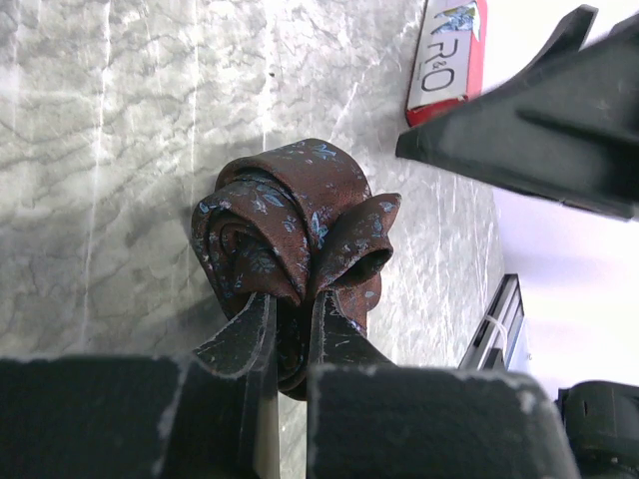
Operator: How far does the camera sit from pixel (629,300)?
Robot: 21.8 in
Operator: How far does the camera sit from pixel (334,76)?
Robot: 9.4 in
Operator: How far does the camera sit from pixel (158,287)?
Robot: 5.3 in
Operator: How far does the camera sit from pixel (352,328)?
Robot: 3.8 in
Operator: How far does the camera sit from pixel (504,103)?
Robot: 5.3 in
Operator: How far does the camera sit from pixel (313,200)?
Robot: 5.2 in
